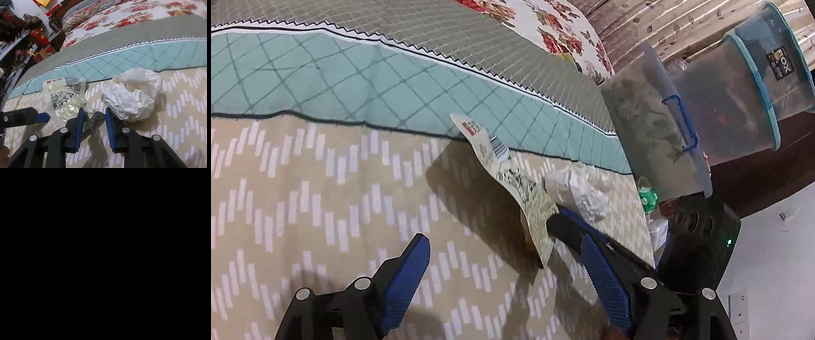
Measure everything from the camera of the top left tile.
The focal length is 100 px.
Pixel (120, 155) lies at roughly 0.090 m from the camera.
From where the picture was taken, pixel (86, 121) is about 0.123 m away.
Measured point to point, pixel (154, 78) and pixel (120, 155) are 0.087 m apart.
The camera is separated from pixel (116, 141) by 0.068 m.
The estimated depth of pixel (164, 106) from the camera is 0.103 m.
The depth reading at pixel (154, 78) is 0.089 m.
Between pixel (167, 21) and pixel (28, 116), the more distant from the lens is pixel (167, 21).
